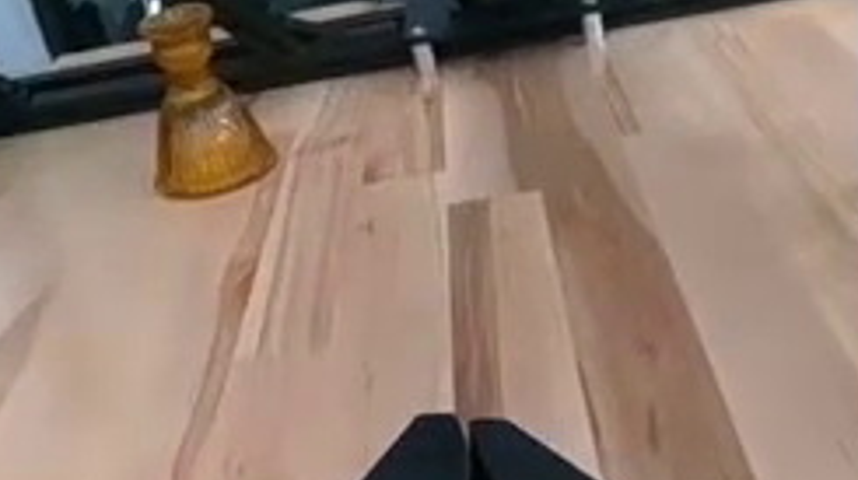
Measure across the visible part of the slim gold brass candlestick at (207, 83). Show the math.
Physical size ≈ 9.9 cm
Endpoints: (200, 6), (217, 191)
Apparent size = sqrt((217 - 200)^2 + (191 - 6)^2) = 186 px
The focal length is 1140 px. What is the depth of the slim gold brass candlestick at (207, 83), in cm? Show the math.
Distance from the camera = focal length * physical size / apparent size = 1140 * 9.9 / 186 = 60.7 cm
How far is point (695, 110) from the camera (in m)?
0.589
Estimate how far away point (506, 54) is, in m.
0.723
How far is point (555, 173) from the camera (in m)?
0.553
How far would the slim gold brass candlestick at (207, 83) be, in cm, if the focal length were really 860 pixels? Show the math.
Distance from the camera = focal length * physical size / apparent size = 860 * 9.9 / 186 = 45.8 cm
